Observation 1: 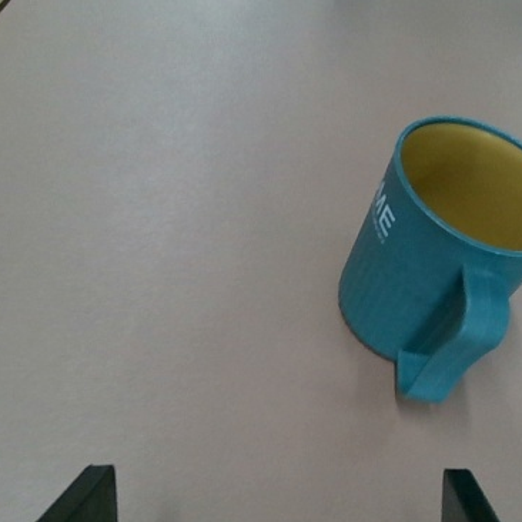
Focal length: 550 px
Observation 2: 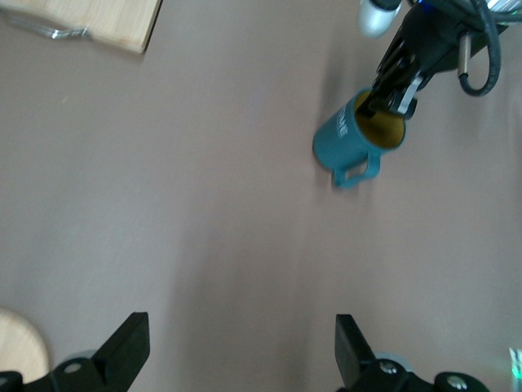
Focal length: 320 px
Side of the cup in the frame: right.
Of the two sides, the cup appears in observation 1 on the right.
